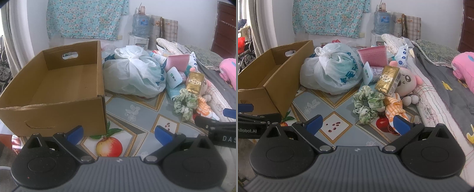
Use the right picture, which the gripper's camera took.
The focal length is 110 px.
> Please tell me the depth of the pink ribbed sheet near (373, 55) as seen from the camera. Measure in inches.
It's about 12.1in away.
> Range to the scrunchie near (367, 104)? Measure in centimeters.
About 27.2cm from the camera.
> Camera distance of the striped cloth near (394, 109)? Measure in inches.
Somewhere near 9.5in.
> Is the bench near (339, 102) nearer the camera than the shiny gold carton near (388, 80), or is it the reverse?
I'd say the shiny gold carton.
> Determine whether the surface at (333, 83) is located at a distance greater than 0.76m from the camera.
no
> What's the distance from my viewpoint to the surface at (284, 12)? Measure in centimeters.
It's about 110.8cm away.
